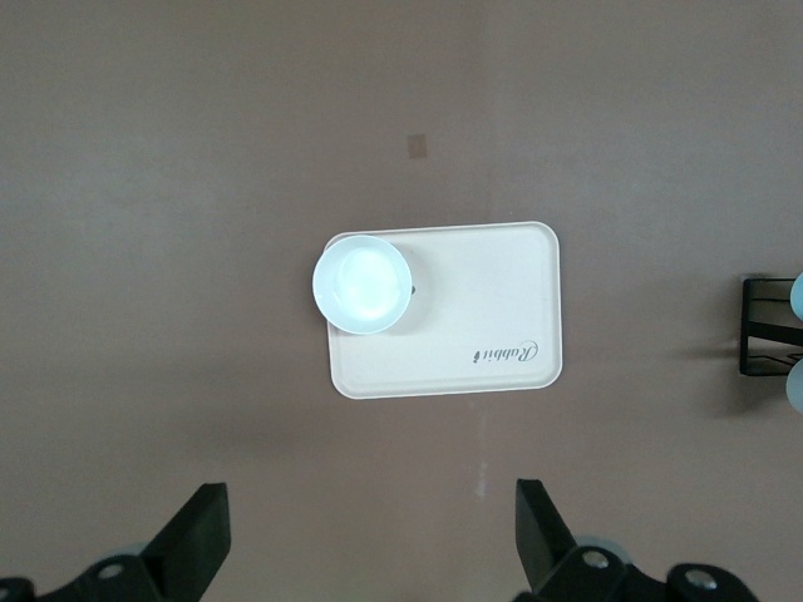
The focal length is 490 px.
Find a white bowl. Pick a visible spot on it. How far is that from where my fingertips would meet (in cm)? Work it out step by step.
Where the fingertips would meet: pixel (374, 490), depth ≈ 16.4 cm
White bowl: pixel (360, 279), depth ≈ 61.8 cm
Forward = object depth - fingertip depth = 61.8 - 16.4 = 45.4 cm
Right of the fingertips ≈ -4.6 cm
Down from the fingertips ≈ -9.7 cm
Total distance = √(forward² + right² + down²) = √(45.4² + (-4.6)² + (-9.7)²) = 46.7 cm
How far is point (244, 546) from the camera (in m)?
0.672
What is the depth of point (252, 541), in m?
0.671
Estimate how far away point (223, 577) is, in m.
0.676
